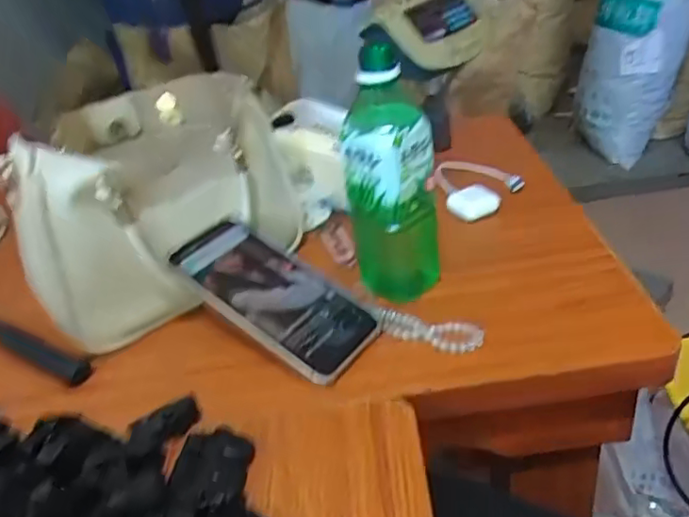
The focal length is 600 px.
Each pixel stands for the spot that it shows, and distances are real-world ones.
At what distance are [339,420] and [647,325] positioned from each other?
0.767 ft

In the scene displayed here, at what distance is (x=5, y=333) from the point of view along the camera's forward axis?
1.791 ft

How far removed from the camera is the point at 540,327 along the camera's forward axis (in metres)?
0.46

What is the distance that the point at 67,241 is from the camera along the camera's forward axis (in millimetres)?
455

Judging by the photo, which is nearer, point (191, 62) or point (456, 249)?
point (456, 249)

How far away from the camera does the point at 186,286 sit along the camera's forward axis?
0.47 meters

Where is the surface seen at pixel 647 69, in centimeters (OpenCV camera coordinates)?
(86.9, -54.1, 168.7)

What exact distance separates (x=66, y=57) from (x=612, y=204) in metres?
1.62

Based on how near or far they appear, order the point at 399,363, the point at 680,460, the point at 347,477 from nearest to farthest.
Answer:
1. the point at 347,477
2. the point at 399,363
3. the point at 680,460

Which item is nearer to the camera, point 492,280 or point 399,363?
point 399,363

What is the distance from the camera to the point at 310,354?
0.44 m

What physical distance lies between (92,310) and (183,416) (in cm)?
12.0

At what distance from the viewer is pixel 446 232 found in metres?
0.58

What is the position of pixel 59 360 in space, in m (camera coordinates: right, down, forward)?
(-0.235, 0.085, 0.513)

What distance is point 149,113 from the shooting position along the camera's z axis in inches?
21.30

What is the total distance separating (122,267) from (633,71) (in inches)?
65.31

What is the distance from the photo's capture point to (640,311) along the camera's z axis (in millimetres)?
443

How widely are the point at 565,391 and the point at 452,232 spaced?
0.645 feet

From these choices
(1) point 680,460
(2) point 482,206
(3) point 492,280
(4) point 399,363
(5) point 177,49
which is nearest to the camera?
(4) point 399,363

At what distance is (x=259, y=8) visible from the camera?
4.305 ft

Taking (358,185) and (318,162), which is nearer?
(358,185)

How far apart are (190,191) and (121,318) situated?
118 millimetres

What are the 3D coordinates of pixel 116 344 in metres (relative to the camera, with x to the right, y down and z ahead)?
(-0.181, 0.069, 0.491)
